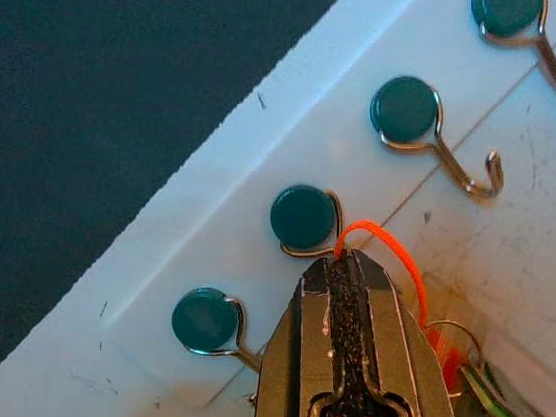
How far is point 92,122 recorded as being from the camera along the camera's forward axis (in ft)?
0.467

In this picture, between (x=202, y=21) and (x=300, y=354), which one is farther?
(x=202, y=21)

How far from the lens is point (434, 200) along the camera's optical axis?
13.5 cm

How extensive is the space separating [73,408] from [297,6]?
6.30 inches

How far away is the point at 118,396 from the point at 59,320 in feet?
0.110

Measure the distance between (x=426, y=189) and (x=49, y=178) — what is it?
13.0 cm

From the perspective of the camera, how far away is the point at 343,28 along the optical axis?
135mm

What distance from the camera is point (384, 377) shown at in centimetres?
6.6

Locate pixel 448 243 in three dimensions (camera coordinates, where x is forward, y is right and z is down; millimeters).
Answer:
(135, 58, 12)

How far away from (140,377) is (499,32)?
0.167 meters

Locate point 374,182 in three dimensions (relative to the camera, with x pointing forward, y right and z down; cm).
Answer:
(13.4, 3.2, -0.9)

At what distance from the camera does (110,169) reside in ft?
0.465

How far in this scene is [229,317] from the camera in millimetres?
135

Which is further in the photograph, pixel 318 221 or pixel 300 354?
pixel 318 221

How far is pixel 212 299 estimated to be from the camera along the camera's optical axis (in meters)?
0.135

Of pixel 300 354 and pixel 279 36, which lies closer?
pixel 300 354

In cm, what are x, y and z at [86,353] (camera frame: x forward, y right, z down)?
(14.3, -6.7, 5.1)

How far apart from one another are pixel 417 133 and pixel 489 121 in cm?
2.6

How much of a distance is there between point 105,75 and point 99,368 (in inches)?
4.00

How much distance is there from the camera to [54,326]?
14.3cm

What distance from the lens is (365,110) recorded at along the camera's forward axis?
134mm
